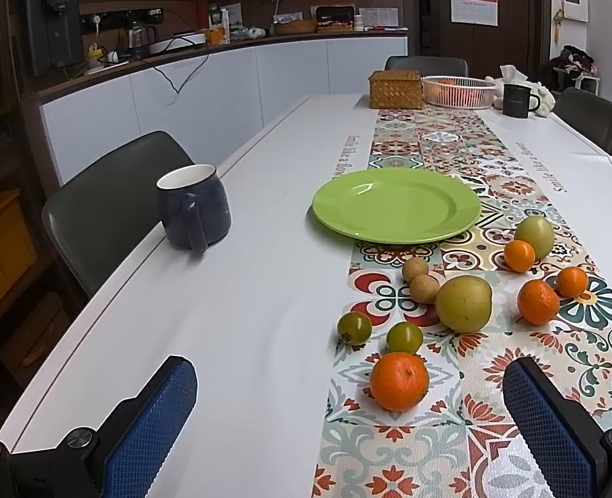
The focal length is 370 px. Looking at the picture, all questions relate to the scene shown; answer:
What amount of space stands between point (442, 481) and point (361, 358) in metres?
0.121

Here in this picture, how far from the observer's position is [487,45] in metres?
2.071

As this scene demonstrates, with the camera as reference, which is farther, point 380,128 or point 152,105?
point 152,105

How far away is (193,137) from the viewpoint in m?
1.482

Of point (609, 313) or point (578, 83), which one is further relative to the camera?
point (578, 83)

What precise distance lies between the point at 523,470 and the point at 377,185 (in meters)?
0.438

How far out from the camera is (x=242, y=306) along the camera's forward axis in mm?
360

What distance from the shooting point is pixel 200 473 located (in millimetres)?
215

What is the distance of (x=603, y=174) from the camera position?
0.561m

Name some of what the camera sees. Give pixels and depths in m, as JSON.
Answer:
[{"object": "small orange", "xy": [519, 256], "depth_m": 0.337}, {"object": "green plate", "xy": [395, 207], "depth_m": 0.489}, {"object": "patterned runner", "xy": [403, 485], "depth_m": 0.192}, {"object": "tabletop", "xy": [233, 327], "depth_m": 0.337}]

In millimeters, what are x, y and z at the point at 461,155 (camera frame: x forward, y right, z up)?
(660, 297, 183)

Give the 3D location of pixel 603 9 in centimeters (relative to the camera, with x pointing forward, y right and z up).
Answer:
(135.8, 174.2, 149.8)

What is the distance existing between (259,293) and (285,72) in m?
2.011

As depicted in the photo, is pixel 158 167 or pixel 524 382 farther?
pixel 158 167

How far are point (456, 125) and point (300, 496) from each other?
0.890 metres

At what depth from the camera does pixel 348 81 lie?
2020 mm

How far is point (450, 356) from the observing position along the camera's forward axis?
276 millimetres

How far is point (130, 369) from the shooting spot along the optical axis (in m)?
0.302
